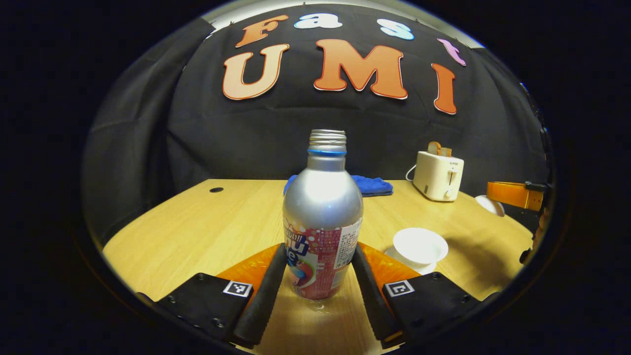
pixel <329, 224> distance from lens (centimeters): 9
pixel <217, 268> distance from lens (centimeters): 17
pixel <385, 229> distance from lens (centimeters): 28
pixel <318, 284> distance from lens (centimeters): 11
pixel <293, 68> distance from lens (centimeters): 46
pixel <268, 289> distance from lens (centimeters): 8
